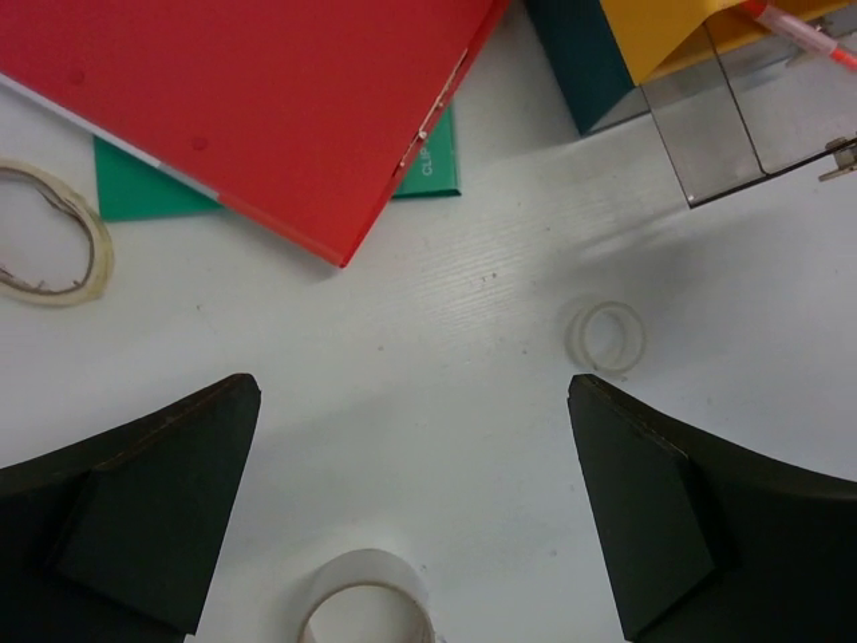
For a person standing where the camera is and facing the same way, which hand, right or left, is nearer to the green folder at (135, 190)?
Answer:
Left.
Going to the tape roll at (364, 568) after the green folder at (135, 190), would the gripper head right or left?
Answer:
Right.
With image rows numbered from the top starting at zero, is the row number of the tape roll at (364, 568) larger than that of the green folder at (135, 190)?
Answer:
Yes.
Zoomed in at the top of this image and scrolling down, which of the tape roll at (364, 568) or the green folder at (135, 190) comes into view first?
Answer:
The green folder.
